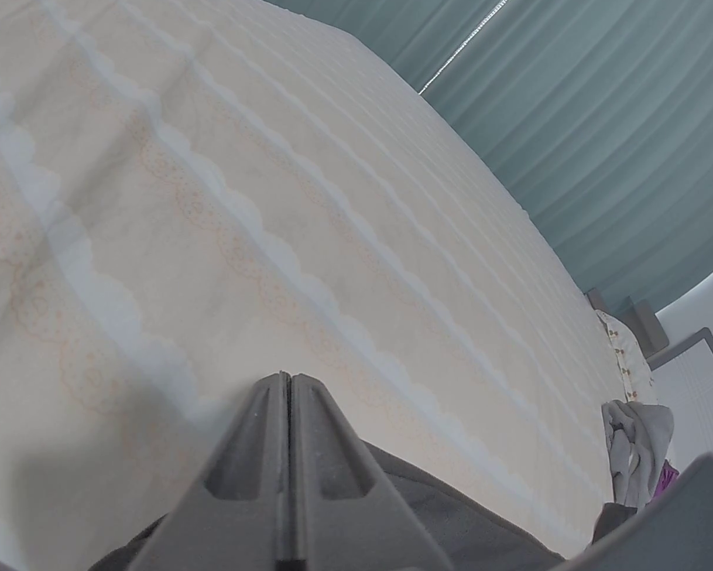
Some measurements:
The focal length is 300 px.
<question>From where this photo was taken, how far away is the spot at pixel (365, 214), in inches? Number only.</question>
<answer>8.7</answer>
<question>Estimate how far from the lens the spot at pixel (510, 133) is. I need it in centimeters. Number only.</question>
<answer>117.5</answer>
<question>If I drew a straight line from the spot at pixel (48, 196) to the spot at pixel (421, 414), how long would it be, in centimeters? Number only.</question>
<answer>20.0</answer>
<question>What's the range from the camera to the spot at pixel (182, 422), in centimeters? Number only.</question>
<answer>8.5</answer>
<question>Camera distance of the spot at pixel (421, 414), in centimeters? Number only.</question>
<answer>16.4</answer>
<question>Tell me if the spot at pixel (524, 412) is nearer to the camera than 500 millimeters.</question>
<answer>yes</answer>
